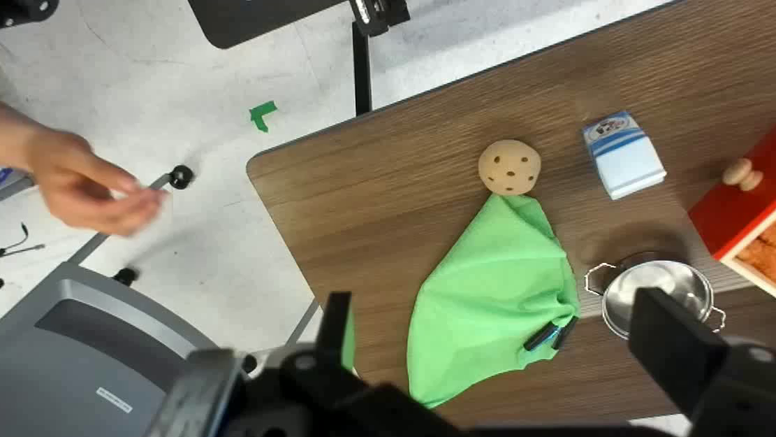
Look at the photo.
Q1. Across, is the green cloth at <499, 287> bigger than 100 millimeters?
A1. yes

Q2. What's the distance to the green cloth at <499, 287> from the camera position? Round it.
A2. approximately 22 inches

